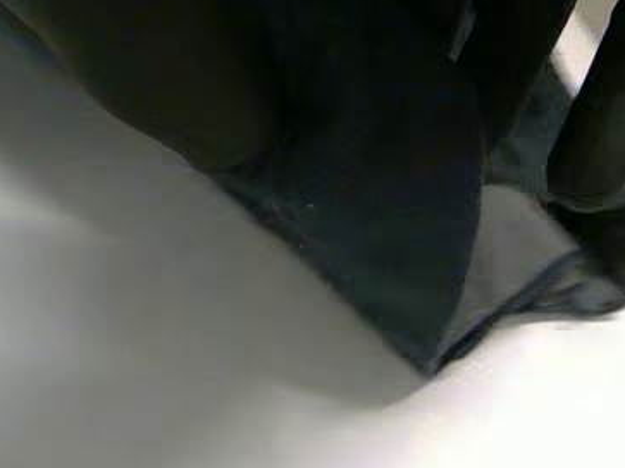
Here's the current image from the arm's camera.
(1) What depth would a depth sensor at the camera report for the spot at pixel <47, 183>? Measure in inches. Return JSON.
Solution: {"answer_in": 7.4}
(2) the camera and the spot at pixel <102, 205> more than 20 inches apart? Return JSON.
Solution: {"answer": false}
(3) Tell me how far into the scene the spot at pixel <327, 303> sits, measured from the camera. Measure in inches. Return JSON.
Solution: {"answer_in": 8.6}
